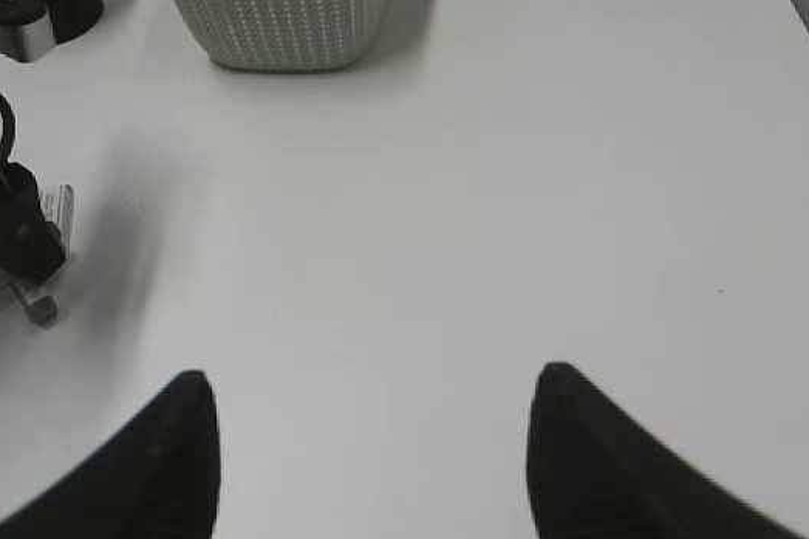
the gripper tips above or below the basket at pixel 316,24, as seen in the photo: below
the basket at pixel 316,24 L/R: left
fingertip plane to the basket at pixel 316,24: 41.2 cm
